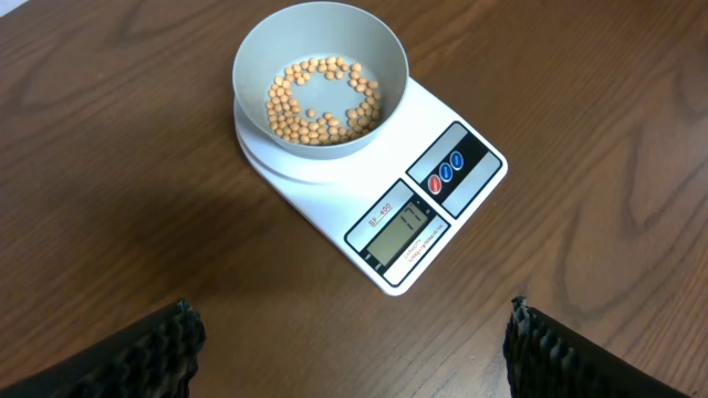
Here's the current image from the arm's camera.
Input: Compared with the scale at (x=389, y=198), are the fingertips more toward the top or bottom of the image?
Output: bottom
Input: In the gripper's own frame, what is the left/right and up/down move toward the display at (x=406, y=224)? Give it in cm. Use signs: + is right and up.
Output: (3.9, -6.8)
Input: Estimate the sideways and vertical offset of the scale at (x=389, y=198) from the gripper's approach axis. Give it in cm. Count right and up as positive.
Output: (2.6, -5.1)
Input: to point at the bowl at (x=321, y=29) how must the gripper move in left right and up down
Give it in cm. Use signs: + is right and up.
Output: (-2.7, 6.9)
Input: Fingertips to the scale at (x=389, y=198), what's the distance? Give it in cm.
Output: 19.2
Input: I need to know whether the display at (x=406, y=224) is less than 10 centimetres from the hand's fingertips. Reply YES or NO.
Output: NO
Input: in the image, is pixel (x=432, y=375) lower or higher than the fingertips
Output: lower
